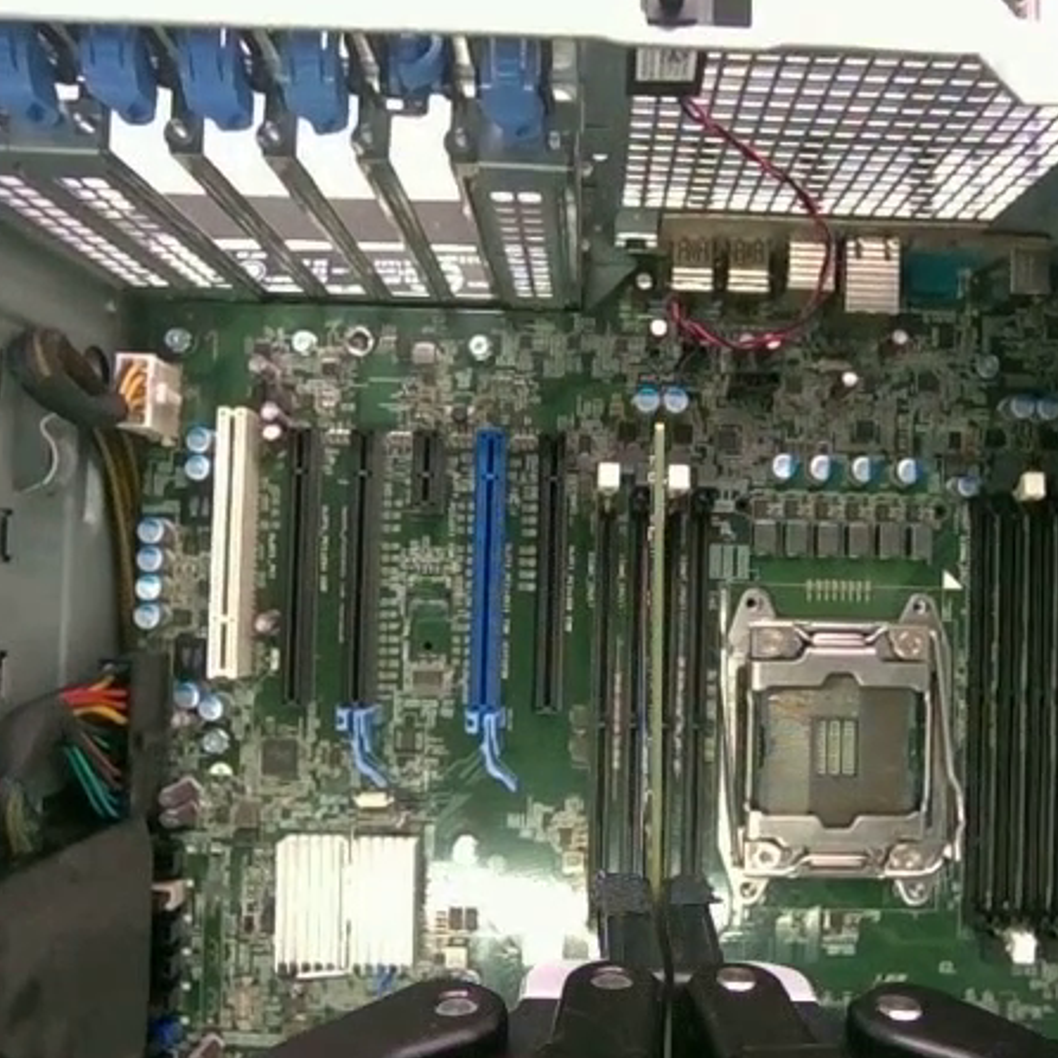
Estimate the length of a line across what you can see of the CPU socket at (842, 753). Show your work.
Physical size ≈ 8.3 cm
Opposite edges: (842, 622), (842, 876)
Size in pixels = 876 − 622 = 254 px
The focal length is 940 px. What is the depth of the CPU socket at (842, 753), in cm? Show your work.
Distance from the camera = focal length × physical size / size in pixels = 940 × 8.3 / 254 = 30.7 cm
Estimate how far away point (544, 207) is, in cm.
22.5
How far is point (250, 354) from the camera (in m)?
0.31
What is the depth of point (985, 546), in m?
0.31
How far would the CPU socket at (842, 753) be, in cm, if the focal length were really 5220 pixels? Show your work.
Distance from the camera = focal length × physical size / size in pixels = 5220 × 8.3 / 254 = 170.6 cm
